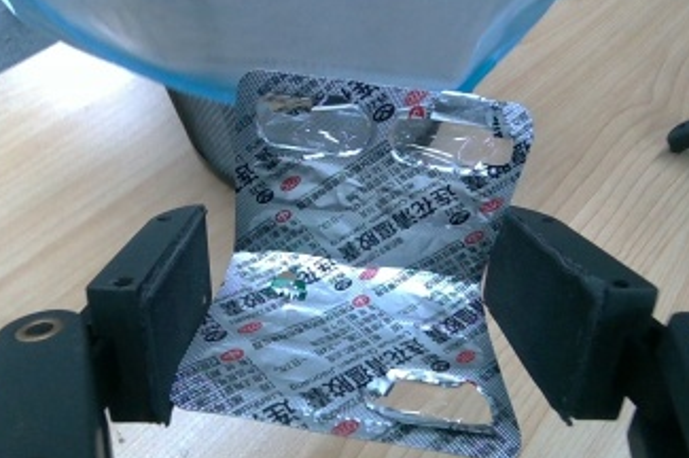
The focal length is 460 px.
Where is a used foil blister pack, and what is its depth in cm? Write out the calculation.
Location: (340, 348)
Edges: (342, 436), (401, 89)
Size in pixels = √((401 - 342)² + (436 - 89)²) = 352 px
Actual size ≈ 7.5 cm
Distance from the camera = focal length · actual size / size in pixels = 460 · 7.5 / 352 = 9.8 cm
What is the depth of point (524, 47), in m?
0.38
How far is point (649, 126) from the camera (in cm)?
34.8
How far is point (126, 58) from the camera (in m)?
0.19
